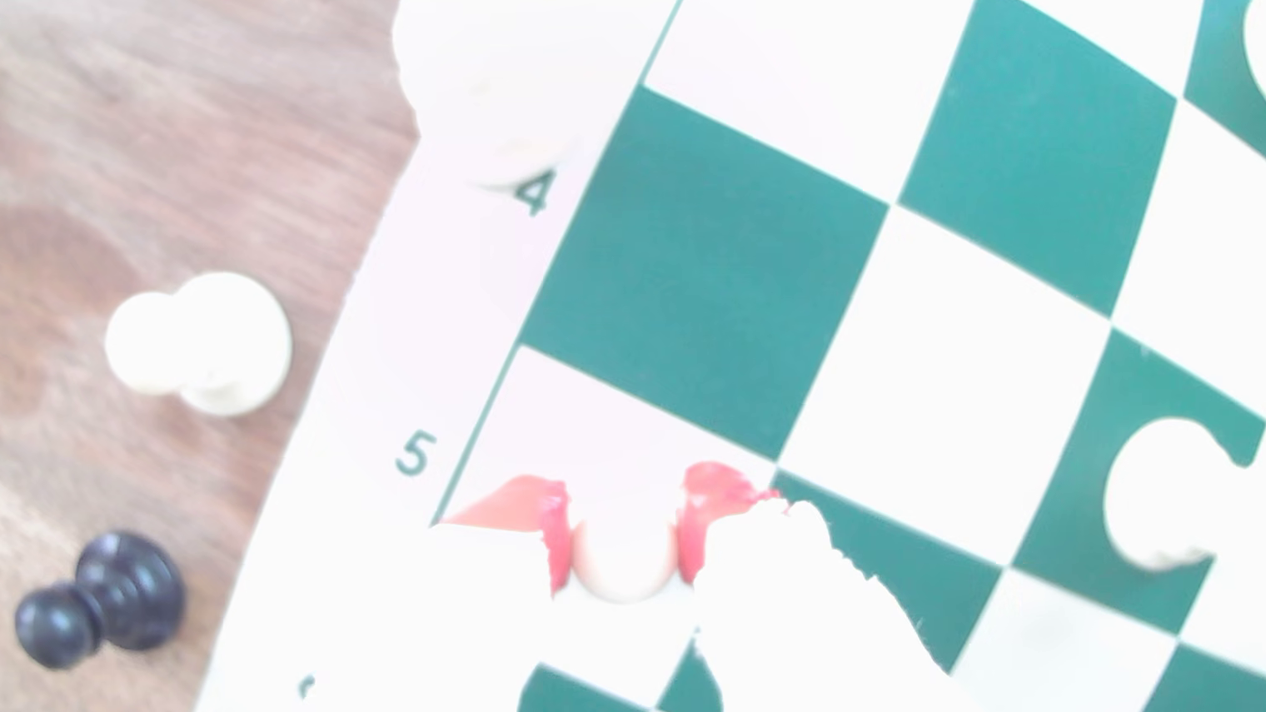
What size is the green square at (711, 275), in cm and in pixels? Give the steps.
Physical size ~ 3.6 cm
Endpoints: (577, 213), (834, 333)
Apparent size = sqrt((834 - 577)**2 + (333 - 213)**2) = 284 px
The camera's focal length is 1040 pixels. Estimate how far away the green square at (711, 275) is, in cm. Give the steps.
Depth = focal length * physical size / apparent size = 1040 * 3.6 / 284 = 13.2 cm
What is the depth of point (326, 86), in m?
0.134
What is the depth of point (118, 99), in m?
0.136
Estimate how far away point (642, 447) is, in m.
0.128
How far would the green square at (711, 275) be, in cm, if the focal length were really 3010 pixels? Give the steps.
Depth = focal length * physical size / apparent size = 3010 * 3.6 / 284 = 38.2 cm
